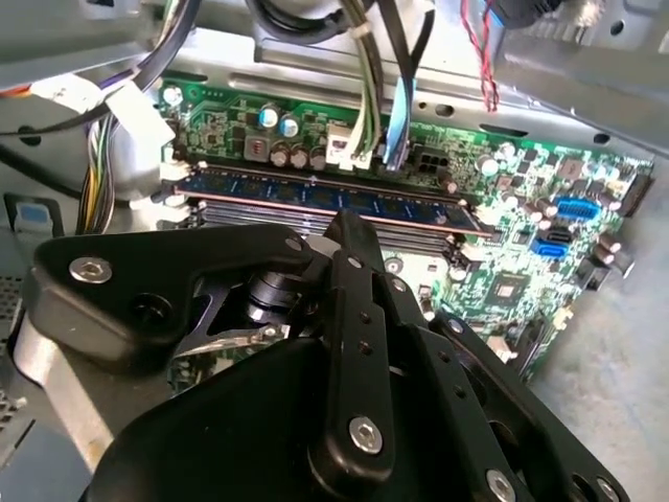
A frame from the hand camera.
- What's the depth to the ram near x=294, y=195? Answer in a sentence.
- In camera coordinates, the ram near x=294, y=195 has a depth of 0.179 m.
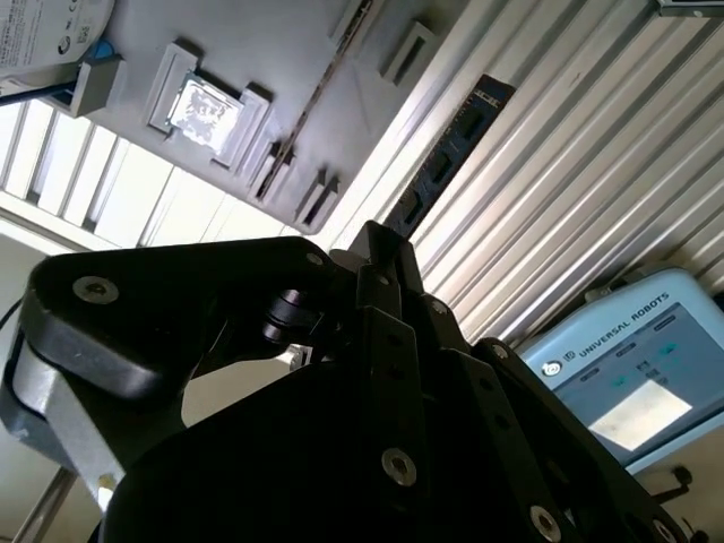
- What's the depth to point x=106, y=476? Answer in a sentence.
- In camera coordinates, point x=106, y=476 has a depth of 0.064 m.
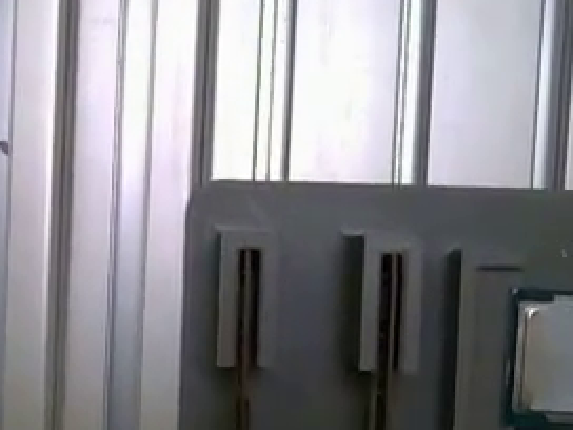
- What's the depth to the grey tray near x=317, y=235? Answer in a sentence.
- In camera coordinates, the grey tray near x=317, y=235 has a depth of 0.230 m.
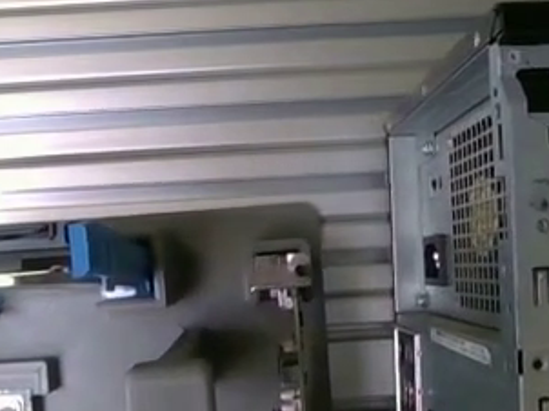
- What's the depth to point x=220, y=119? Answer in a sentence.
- In camera coordinates, point x=220, y=119 has a depth of 0.384 m.
